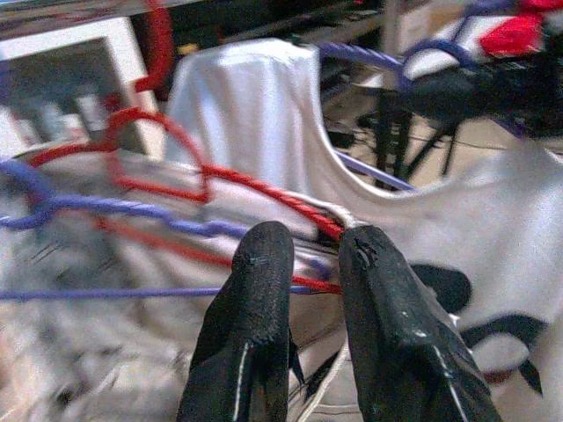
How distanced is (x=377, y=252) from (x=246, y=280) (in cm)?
2.8

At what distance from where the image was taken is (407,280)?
70mm

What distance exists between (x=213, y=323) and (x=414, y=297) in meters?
0.037

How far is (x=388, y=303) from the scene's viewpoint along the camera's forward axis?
63 mm

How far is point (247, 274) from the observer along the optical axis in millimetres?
72

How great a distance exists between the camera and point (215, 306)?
69 millimetres

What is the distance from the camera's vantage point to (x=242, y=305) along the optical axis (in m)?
0.065

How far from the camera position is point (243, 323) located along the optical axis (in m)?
0.063

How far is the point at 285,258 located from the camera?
0.262 feet

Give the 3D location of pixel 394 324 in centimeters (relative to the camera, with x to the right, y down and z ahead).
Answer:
(1.8, 1.9, 6.0)

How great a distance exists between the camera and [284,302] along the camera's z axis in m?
0.068

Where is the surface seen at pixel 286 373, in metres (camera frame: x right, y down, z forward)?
(0.000, 0.032, 0.069)

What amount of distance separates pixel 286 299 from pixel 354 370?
2.5 centimetres

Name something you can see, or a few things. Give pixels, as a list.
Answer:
- red hanger [177,168]

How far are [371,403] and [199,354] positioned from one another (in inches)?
1.32
